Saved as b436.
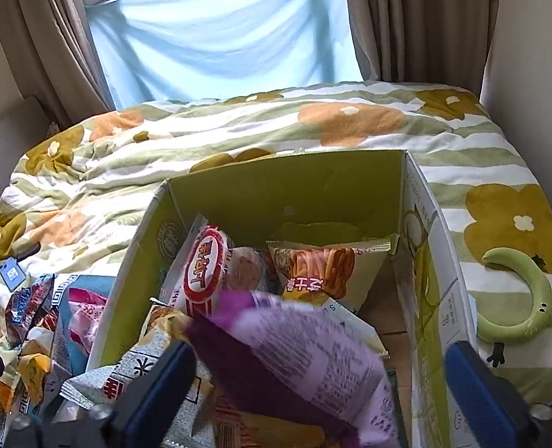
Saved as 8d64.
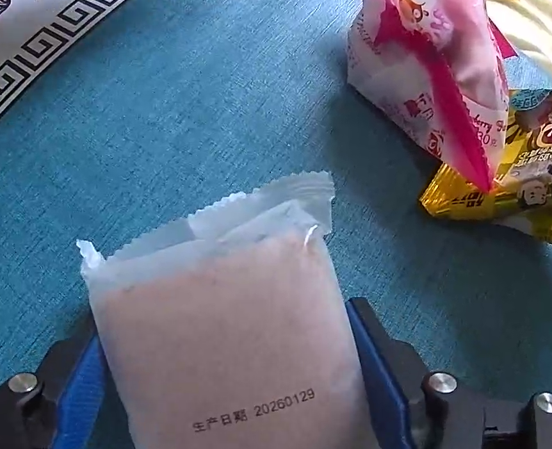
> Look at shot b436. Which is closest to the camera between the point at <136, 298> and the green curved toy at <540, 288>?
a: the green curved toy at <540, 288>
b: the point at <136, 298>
b
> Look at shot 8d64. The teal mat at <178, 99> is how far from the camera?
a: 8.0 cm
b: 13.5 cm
b
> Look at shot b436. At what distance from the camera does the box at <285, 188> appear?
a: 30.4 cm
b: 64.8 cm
a
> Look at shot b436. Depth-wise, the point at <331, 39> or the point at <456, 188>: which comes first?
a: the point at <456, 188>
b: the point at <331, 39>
a
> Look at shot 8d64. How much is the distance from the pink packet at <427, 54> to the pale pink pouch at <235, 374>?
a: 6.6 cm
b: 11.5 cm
b
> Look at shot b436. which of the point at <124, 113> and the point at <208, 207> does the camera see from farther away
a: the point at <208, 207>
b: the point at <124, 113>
b
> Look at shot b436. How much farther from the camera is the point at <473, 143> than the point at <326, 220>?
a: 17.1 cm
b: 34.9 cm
b
